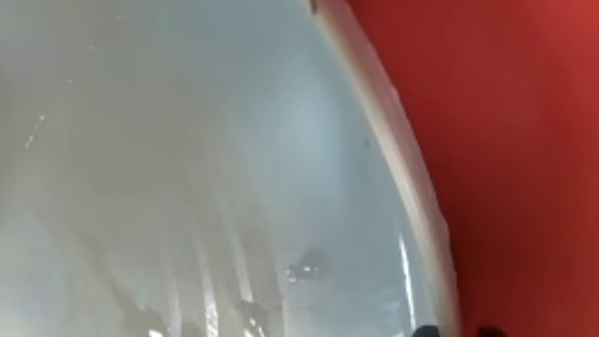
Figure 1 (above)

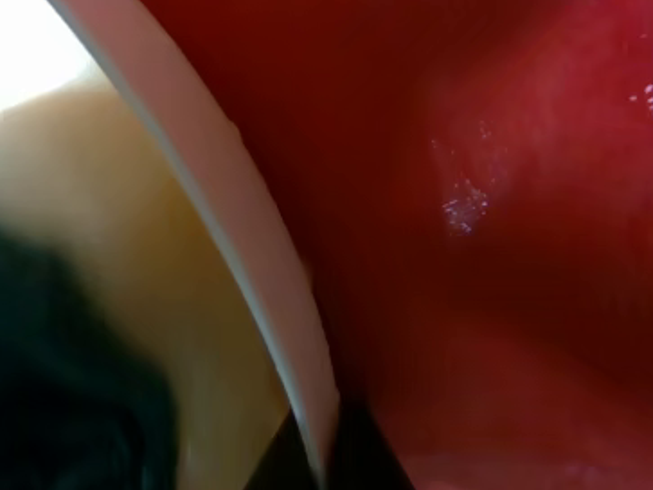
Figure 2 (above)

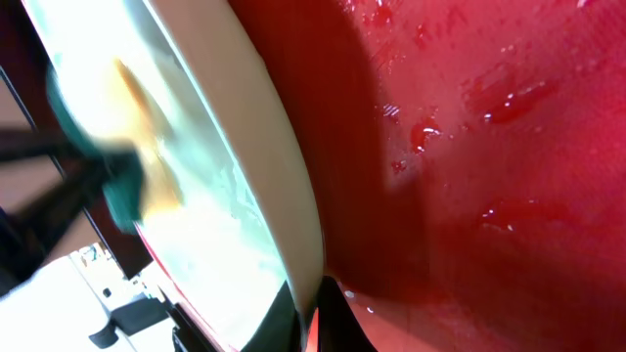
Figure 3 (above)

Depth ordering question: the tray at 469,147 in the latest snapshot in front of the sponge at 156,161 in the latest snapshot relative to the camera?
Yep.

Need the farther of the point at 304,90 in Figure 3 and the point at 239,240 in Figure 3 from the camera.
The point at 239,240 in Figure 3.

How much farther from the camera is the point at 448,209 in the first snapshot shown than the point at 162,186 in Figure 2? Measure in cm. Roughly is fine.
3 cm.

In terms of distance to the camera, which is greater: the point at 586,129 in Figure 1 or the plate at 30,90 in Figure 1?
The plate at 30,90 in Figure 1.

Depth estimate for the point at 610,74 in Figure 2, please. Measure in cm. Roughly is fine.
5 cm.

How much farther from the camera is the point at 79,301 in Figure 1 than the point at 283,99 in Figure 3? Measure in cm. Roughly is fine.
6 cm.

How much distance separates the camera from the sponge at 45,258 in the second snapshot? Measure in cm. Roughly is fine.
8 cm.

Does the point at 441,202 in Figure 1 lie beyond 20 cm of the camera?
Nope.

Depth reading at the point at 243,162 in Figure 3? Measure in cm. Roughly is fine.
6 cm.

